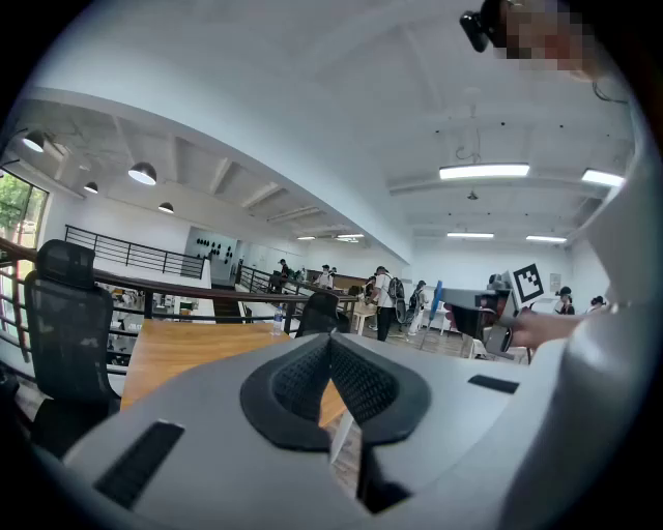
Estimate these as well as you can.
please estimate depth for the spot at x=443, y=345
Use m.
approx. 3.372 metres
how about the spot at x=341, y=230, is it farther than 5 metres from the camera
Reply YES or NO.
YES
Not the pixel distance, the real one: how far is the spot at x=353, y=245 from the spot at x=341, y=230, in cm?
approx. 80.4 centimetres
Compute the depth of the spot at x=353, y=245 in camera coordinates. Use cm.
approx. 624.7 centimetres
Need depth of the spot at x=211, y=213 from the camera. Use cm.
approx. 487.6 centimetres
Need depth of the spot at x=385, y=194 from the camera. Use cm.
approx. 340.8 centimetres
